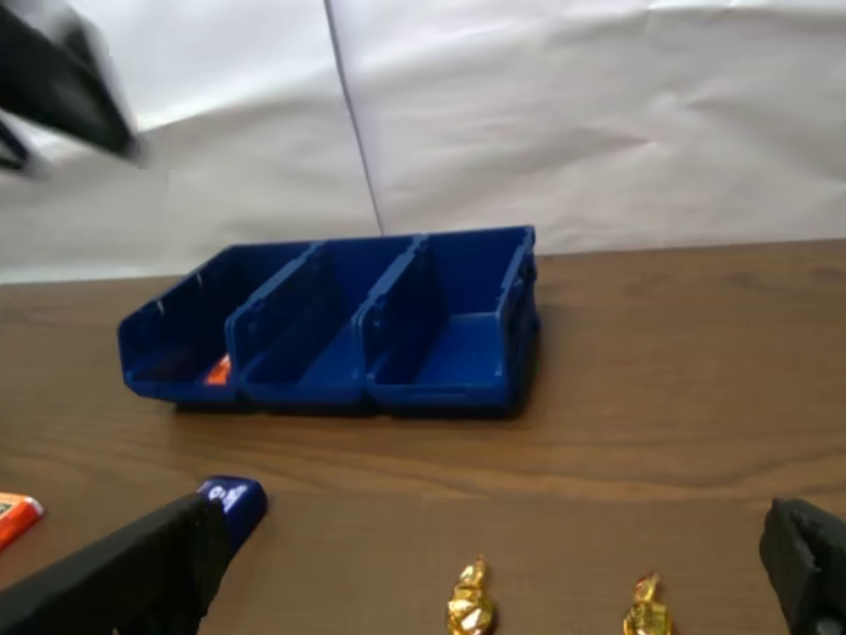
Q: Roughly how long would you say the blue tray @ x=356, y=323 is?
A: 318 millimeters.
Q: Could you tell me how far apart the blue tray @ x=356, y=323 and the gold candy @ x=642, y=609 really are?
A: 245 millimeters.
